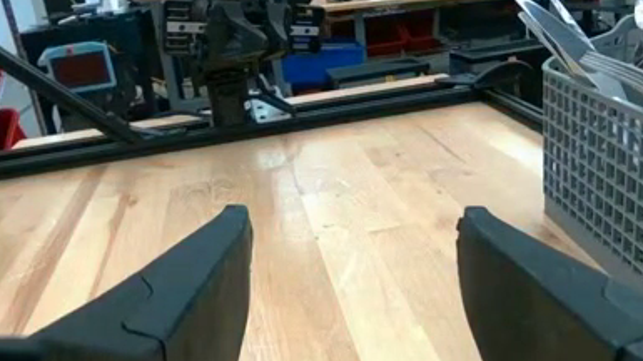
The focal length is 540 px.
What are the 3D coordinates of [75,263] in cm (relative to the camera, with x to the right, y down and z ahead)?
(-22.4, 7.5, 49.1)

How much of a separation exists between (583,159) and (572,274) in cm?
37.3

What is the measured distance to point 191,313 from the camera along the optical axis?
0.222 feet

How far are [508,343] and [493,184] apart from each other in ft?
1.58

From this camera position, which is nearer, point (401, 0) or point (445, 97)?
point (445, 97)

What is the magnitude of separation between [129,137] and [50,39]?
7.250ft

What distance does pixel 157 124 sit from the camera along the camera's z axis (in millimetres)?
843

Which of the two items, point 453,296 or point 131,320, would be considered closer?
point 131,320

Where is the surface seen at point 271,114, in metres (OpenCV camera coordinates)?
(-0.074, -0.097, 0.788)

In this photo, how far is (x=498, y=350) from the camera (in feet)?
0.30

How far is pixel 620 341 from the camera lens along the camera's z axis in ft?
0.21

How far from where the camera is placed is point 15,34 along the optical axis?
2.42 metres

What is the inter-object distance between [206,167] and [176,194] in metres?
0.08

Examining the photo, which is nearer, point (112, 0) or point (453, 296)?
point (453, 296)

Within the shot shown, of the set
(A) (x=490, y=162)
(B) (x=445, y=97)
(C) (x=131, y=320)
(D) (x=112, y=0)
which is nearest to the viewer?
(C) (x=131, y=320)

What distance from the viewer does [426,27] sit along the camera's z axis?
3866mm

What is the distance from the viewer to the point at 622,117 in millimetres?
354

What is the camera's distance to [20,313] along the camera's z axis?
42.9 cm

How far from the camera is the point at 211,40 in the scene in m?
0.55

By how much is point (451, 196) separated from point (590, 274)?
0.46 metres

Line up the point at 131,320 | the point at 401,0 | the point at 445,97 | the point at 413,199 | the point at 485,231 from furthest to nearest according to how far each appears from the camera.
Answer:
the point at 401,0 → the point at 445,97 → the point at 413,199 → the point at 485,231 → the point at 131,320

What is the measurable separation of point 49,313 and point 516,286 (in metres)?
0.43

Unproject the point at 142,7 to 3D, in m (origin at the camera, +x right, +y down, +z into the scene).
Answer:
(-0.917, -0.886, 2.679)
